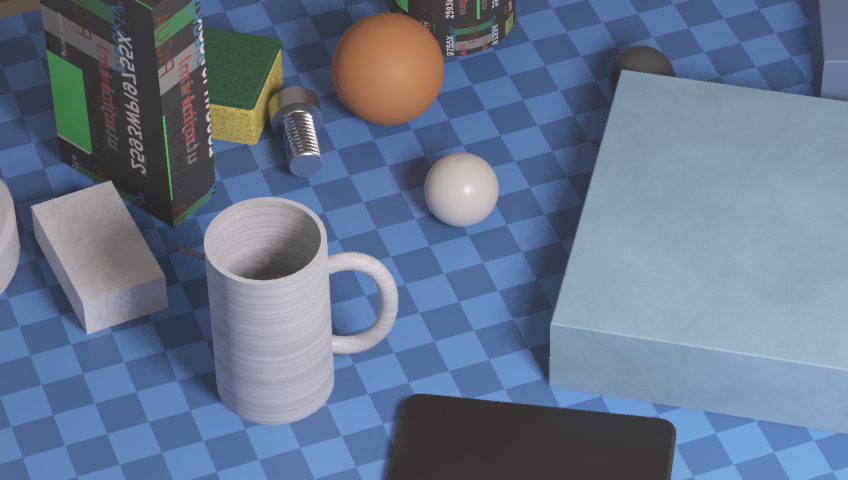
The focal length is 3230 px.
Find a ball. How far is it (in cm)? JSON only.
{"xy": [387, 68], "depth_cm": 187.9}
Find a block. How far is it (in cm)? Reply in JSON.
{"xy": [99, 257], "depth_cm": 181.7}
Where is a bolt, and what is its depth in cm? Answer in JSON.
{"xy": [298, 127], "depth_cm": 189.1}
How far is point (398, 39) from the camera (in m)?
1.883
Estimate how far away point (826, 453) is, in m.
1.740
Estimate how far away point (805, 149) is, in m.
1.832
